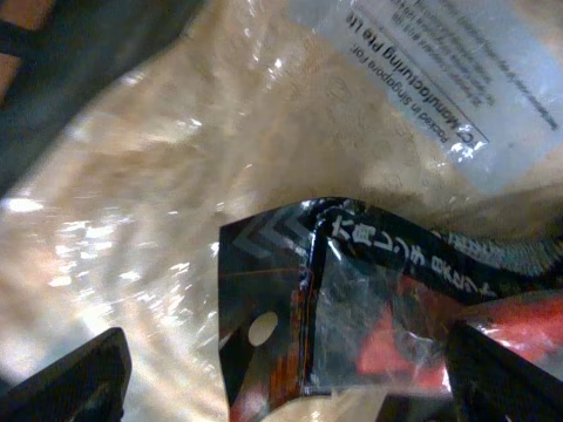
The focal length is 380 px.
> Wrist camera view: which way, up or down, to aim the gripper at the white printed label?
up
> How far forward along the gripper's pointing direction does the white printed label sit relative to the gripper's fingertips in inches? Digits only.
2.1
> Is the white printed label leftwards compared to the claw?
No
